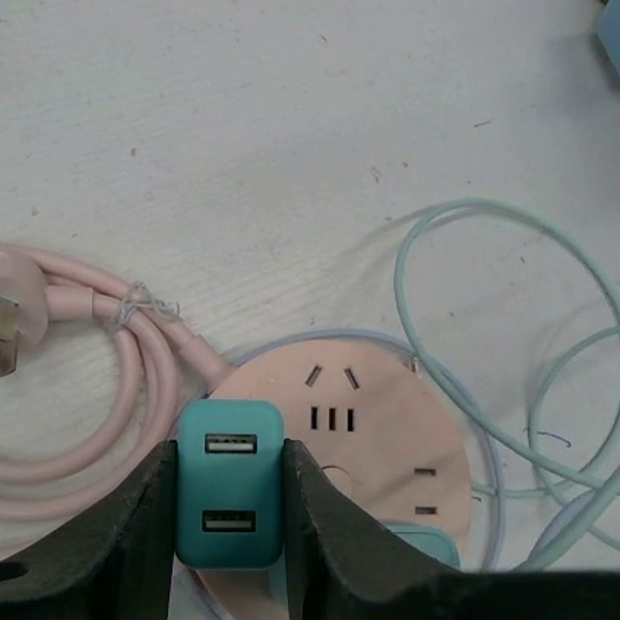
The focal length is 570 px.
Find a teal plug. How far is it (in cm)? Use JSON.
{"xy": [228, 505], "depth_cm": 13.3}
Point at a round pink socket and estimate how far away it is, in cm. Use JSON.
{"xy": [373, 417], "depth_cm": 19.2}
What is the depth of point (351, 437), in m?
0.19
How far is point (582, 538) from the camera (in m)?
0.24
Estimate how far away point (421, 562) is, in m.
0.07
